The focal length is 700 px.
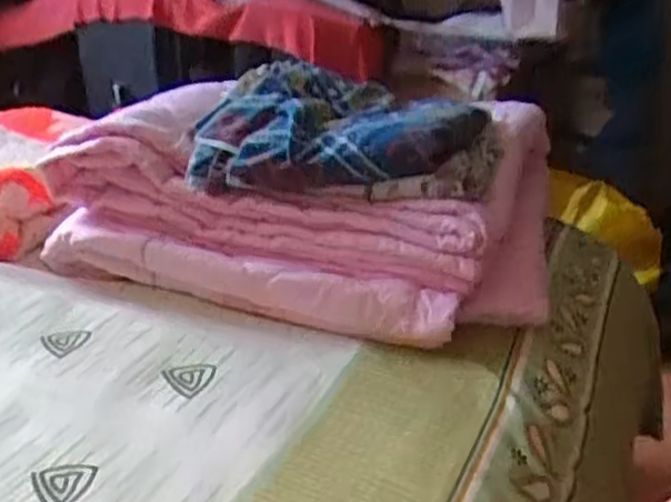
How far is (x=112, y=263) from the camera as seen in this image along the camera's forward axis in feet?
2.59

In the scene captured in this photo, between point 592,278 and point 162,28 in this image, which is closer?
point 592,278

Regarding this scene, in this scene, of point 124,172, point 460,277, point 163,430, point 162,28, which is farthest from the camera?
point 162,28

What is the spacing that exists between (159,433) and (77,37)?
140.8 centimetres

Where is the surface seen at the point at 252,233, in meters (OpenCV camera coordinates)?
(-0.088, -0.018, 0.748)

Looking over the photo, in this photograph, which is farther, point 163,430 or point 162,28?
point 162,28

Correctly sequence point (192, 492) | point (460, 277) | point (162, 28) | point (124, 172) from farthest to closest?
point (162, 28) > point (124, 172) > point (460, 277) > point (192, 492)

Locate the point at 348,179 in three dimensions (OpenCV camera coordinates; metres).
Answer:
(0.013, -0.074, 0.719)

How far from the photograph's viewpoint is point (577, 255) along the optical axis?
825 mm

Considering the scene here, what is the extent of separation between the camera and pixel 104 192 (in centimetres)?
80.8

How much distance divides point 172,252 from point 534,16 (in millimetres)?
871

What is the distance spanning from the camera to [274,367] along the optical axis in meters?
0.65

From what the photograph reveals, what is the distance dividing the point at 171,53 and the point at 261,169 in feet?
3.97

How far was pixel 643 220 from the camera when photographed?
4.527 feet

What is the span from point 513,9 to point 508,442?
91.5cm

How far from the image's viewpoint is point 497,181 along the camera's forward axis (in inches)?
28.97

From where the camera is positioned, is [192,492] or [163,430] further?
[163,430]

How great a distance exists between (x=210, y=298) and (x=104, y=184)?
0.19 metres

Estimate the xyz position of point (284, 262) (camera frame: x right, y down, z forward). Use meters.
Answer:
(-0.053, 0.012, 0.733)

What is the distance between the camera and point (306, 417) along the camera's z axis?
1.960 feet

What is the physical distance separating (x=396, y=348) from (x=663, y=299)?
38.20 inches

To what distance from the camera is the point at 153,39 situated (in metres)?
1.68

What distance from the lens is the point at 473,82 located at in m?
1.28
